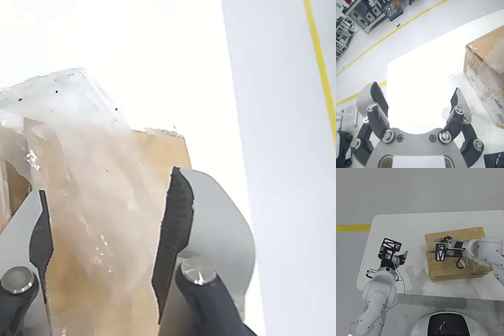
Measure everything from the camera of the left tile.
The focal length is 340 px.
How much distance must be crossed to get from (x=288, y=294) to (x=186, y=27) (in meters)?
1.353

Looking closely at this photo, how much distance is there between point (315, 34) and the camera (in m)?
2.340

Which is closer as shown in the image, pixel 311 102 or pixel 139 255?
pixel 139 255

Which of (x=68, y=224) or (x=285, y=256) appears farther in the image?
(x=285, y=256)

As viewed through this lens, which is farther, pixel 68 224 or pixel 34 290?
pixel 68 224

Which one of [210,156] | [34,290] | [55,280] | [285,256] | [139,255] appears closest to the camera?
[34,290]

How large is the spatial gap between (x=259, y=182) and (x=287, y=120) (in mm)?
464

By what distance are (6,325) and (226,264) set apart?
57mm

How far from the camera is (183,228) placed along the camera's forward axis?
99mm

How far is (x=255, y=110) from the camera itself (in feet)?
5.589

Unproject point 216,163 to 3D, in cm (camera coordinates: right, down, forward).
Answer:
(6.3, -0.5, 49.7)

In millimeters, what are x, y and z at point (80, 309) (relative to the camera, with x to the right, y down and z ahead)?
(-41, 66, 147)

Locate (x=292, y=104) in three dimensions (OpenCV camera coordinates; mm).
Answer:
(647, -329, 1937)

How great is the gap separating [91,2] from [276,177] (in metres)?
1.398

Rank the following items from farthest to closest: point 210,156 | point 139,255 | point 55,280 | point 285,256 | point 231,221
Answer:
point 285,256, point 210,156, point 139,255, point 55,280, point 231,221

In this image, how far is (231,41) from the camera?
1.725 metres

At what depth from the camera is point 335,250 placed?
72.93 inches

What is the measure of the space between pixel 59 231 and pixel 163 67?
373 millimetres

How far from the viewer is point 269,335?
1.386 meters

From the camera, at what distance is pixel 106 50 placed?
16.67 inches

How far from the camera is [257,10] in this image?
195.5cm

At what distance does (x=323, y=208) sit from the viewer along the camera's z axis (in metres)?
1.868

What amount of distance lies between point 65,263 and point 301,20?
97.47 inches
